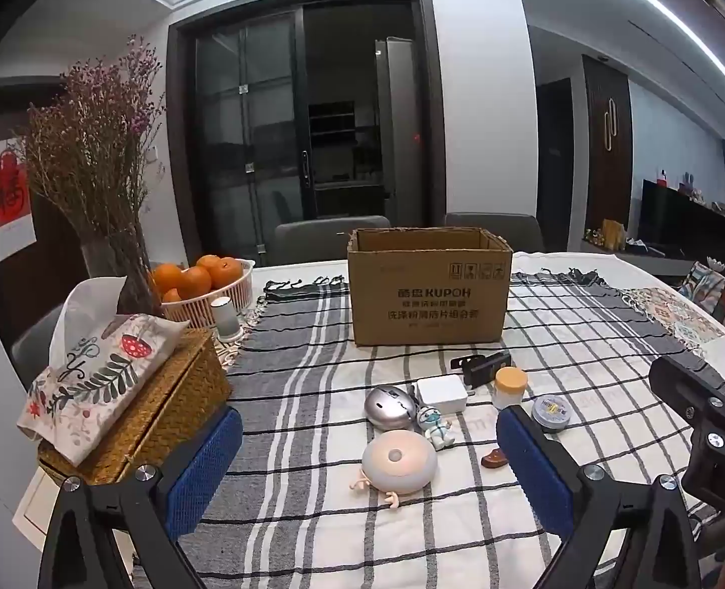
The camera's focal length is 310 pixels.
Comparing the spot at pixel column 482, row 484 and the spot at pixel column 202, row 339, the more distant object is the spot at pixel column 202, row 339.
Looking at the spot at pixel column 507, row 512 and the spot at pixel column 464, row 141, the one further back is the spot at pixel column 464, row 141.
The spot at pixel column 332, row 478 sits 10.2 in from the camera.
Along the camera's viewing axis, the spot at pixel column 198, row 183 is 64.1 in out.
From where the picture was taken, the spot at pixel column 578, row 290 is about 23.8 in away.
